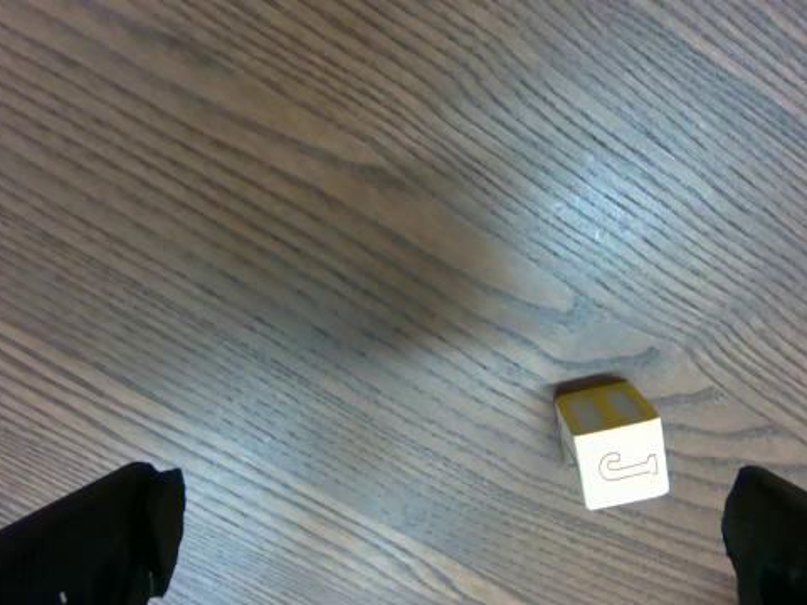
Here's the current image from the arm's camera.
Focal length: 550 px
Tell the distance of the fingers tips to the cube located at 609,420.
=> 10.8 cm
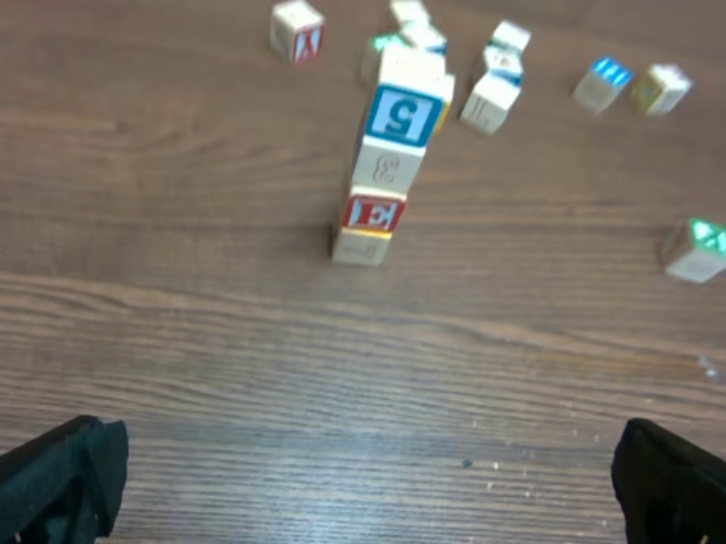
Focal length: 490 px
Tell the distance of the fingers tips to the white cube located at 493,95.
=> 34.1 cm
